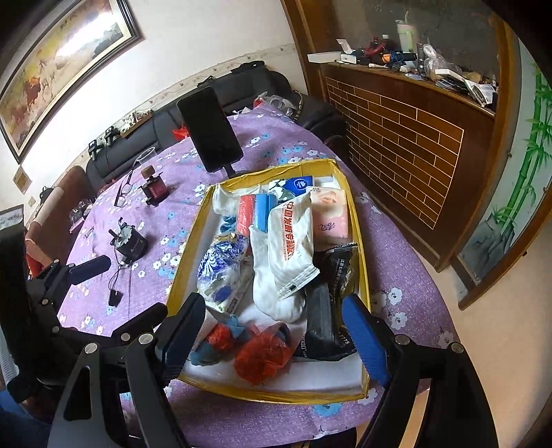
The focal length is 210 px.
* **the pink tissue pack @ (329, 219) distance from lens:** 0.250 m
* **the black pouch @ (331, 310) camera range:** 0.174 m
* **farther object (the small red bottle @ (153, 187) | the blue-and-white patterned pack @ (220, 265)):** the small red bottle
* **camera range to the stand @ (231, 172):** 0.426 m
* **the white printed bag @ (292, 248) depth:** 0.209 m
